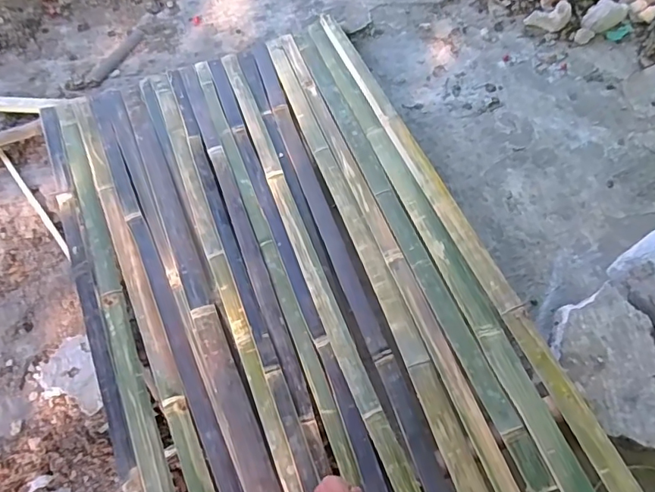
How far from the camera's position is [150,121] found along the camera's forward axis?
0.903m

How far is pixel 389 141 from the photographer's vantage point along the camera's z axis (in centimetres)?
81.8

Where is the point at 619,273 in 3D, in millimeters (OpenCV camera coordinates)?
(421, 40, 697)

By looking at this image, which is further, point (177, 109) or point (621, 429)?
point (177, 109)

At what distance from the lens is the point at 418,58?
1011 millimetres

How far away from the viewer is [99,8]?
3.686 ft

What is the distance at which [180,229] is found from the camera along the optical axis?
75.9 centimetres

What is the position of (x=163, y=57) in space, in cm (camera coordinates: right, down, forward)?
(-33.5, -38.5, 103.7)

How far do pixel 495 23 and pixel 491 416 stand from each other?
836 mm

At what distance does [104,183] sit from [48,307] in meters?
0.215

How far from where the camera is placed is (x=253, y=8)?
3.602 ft

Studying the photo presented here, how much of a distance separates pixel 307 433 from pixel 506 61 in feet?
2.682

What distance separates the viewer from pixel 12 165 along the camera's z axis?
935mm

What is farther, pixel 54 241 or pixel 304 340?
pixel 54 241

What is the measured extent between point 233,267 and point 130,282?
0.507 feet

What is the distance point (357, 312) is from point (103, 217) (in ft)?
1.426

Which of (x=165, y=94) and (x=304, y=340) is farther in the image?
(x=165, y=94)

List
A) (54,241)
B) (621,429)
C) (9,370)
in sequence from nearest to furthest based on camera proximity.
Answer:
(621,429) → (9,370) → (54,241)

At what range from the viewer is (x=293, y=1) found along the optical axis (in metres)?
1.103

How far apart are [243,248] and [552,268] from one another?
47.3 cm

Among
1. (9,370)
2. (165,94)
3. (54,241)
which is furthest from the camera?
(165,94)

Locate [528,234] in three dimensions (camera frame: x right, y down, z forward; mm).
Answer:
(323, -18, 785)

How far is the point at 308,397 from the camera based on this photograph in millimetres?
621
